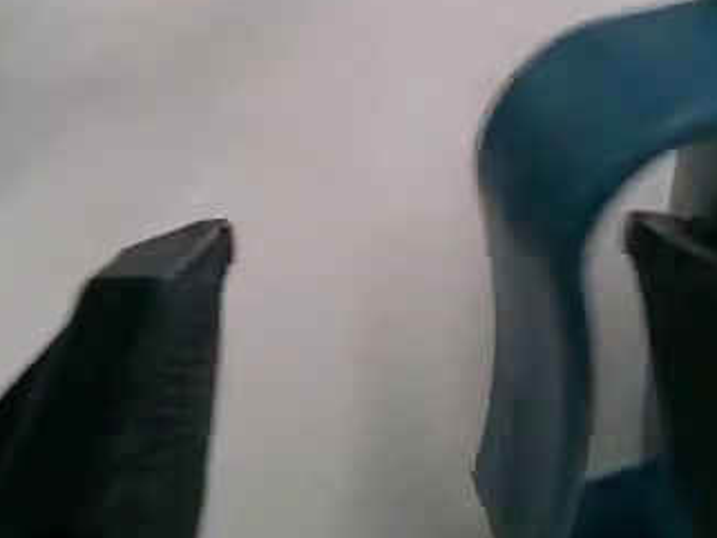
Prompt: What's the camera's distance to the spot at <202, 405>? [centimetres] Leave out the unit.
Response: 8.7

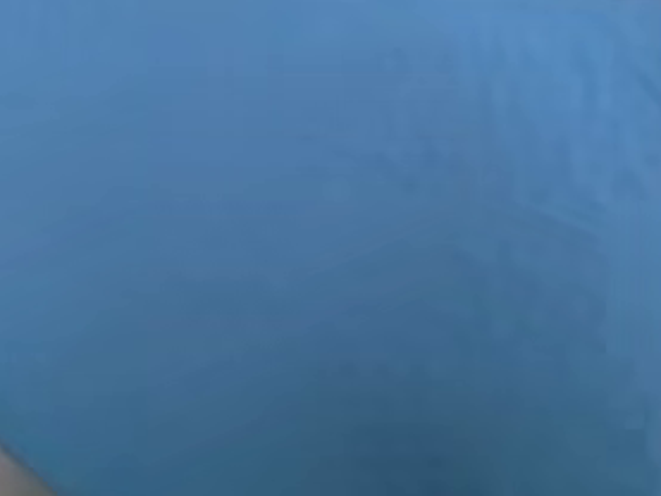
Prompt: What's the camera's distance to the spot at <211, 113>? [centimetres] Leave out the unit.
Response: 7.3

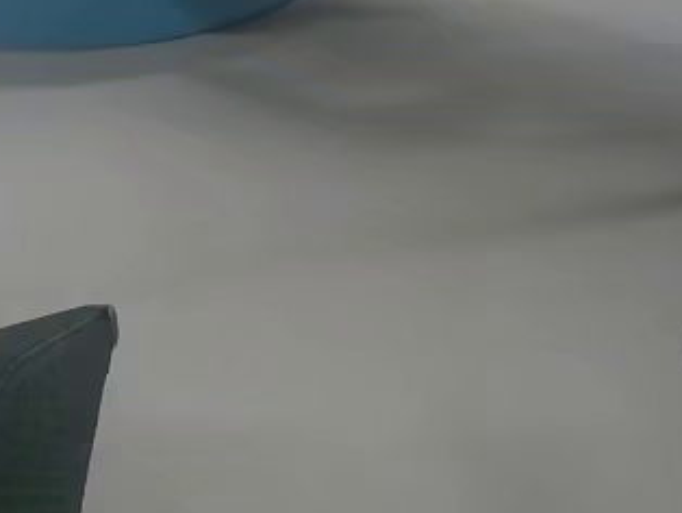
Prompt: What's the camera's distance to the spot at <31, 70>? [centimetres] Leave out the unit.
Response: 22.4

